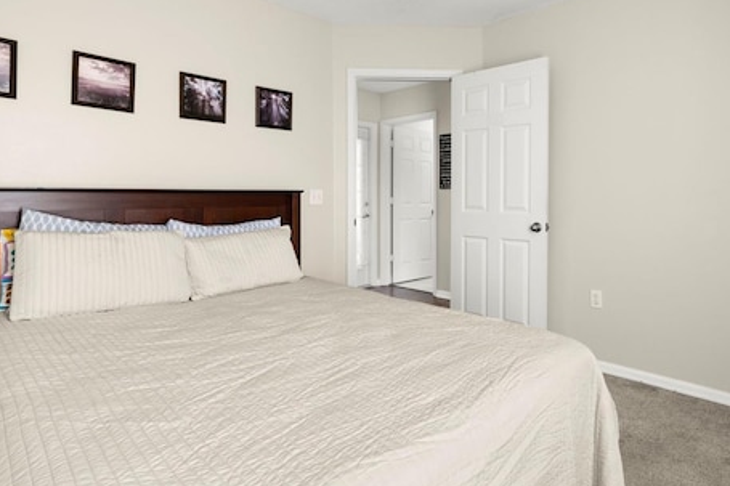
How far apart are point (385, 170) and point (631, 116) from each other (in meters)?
3.13

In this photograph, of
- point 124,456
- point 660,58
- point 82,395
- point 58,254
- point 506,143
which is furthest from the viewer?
point 506,143

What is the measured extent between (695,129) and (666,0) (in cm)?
80

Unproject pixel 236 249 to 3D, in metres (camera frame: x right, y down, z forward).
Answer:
(-0.65, 0.02, 2.53)

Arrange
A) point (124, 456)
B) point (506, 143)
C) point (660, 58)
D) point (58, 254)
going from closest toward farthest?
point (124, 456) → point (58, 254) → point (660, 58) → point (506, 143)

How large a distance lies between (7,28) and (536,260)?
3117 millimetres

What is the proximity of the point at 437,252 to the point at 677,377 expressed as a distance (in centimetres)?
275

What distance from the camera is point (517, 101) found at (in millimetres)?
3025

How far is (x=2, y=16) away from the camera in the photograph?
2.24 metres

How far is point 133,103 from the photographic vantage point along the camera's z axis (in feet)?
8.65

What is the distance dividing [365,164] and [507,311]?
2.87 meters

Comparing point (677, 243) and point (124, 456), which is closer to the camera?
point (124, 456)

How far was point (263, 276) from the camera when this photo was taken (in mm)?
2570

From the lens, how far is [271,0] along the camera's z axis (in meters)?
3.15

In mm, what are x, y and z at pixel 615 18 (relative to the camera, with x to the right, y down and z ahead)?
(1607, -1439, 2657)

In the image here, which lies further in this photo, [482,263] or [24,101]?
[482,263]

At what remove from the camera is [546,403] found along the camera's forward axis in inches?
50.1

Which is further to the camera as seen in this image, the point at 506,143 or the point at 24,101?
the point at 506,143

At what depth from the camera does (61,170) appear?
245cm

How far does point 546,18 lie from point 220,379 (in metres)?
3.08

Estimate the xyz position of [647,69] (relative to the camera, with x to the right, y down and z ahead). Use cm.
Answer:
(174, -106, 255)

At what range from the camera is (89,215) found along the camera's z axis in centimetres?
246

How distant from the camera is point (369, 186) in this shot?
5.53 m
